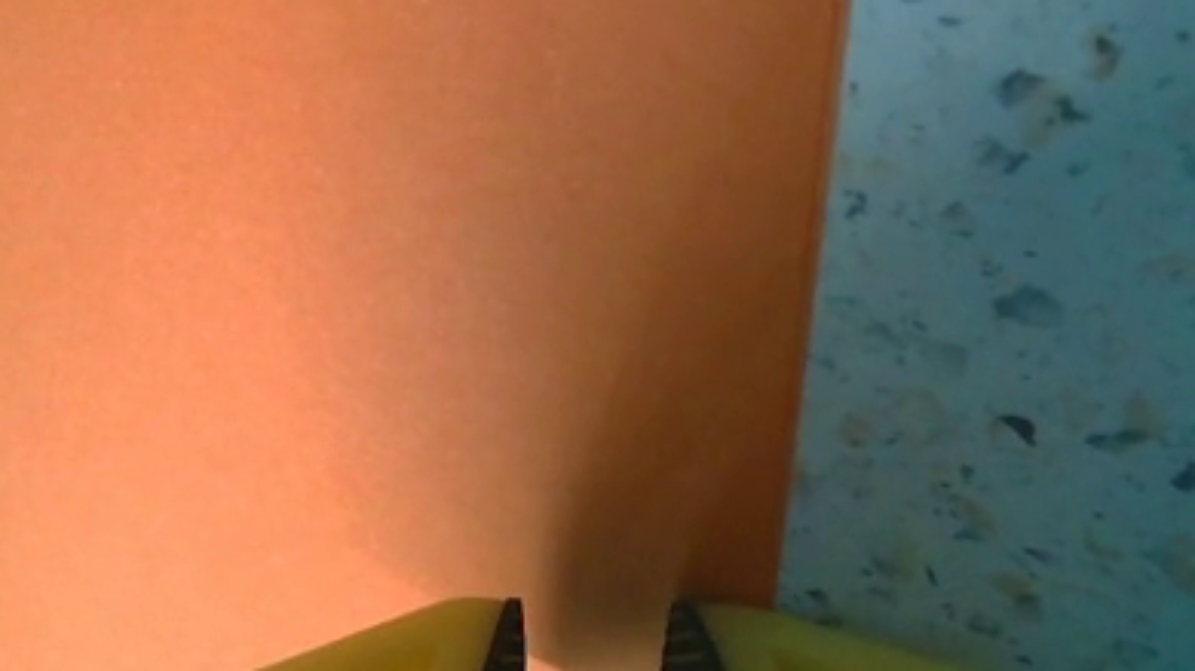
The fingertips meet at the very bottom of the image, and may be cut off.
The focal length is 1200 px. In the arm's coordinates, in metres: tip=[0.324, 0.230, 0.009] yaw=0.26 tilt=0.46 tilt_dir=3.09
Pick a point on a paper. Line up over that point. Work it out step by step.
Paper: at (338, 47)
Where the gripper would land: (616, 640)
Gap right in the image ≈ -0.022 m
Gap up in the image ≈ 0.046 m
Image right, in the arm's axes = (cos(yaw), sin(yaw)) = (cos(0.26), sin(0.26)) = (0.966, 0.257)
Image up, in the arm's axes = (-sin(yaw), cos(yaw)) = (-0.257, 0.966)
Move = gap right * image right + gap up * image up = -0.022 * (0.966, 0.257) + 0.046 * (-0.257, 0.966) = (-0.033, 0.039) m
New position = tip + move = (0.324, 0.230) + (-0.033, 0.039) = (0.291, 0.269) m
Length of the move = sqrt((-0.033)^2 + 0.039^2) = 0.051 m
Lined up to begin with (within 0.02 m)? 0.051 >= 0.02, so no
